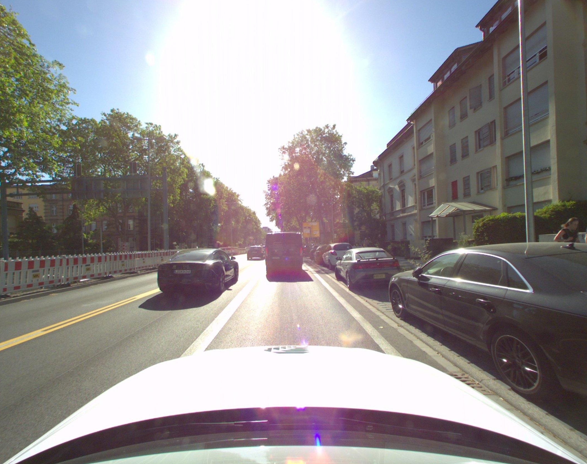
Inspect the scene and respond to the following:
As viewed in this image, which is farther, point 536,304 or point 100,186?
point 100,186

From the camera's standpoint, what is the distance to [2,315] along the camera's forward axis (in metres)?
5.74

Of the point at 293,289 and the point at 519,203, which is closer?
the point at 293,289

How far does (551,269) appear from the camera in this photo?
8.92 feet

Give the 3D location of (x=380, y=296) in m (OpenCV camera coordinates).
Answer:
(2.38, 1.77, 7.44)

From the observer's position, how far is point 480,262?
11.4 ft

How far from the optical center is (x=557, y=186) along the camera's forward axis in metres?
13.0

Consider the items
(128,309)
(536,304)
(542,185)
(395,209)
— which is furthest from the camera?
(395,209)

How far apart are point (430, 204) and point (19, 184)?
3057cm

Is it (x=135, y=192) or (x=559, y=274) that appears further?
(x=135, y=192)

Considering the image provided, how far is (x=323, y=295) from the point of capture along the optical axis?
7960 mm

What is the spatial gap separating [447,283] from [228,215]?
7880cm

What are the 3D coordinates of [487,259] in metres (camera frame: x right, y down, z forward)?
(2.37, 0.34, 3.40)

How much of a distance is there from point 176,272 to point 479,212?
19.8 meters

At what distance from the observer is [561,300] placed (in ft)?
7.98

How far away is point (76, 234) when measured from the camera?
32.4m

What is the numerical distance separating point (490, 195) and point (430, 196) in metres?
7.60

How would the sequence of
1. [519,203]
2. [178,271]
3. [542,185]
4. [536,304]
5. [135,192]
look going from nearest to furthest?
[536,304] → [178,271] → [542,185] → [519,203] → [135,192]

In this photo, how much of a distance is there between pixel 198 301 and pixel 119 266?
741cm

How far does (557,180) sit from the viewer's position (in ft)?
42.6

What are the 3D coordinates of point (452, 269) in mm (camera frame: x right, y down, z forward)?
(2214, 530, 3858)

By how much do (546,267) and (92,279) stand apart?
14050mm

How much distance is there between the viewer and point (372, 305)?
6694mm
